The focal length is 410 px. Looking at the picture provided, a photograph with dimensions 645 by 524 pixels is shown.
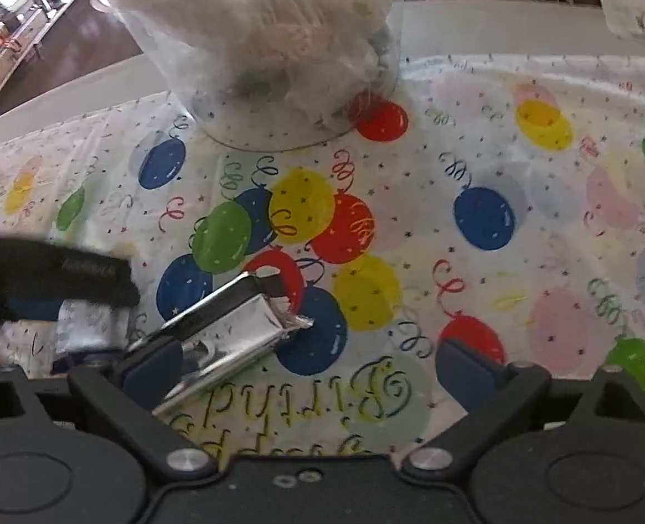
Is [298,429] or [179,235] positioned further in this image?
[179,235]

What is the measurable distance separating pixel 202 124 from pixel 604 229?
31.6 centimetres

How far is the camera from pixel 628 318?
192 mm

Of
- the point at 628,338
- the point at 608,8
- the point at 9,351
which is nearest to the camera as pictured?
the point at 628,338

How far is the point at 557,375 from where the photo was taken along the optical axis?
0.189 meters

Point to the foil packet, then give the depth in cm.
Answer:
(232, 333), 21.3 cm

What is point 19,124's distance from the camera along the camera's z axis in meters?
0.423

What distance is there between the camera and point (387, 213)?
0.837 feet

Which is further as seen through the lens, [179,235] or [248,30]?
[179,235]

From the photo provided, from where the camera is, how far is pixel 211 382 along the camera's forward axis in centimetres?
21.0

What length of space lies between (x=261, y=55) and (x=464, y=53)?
0.198 meters

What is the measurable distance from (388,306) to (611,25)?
1.359 ft

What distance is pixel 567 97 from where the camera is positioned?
0.905 feet

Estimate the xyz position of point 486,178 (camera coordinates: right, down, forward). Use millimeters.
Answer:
(108, -54, 253)

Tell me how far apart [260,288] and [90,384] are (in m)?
0.156

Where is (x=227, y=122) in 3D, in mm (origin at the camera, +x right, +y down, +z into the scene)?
(-76, -112, 314)

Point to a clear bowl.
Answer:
[265, 35]

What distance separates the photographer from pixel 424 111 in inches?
11.47

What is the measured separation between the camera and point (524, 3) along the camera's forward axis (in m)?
0.352
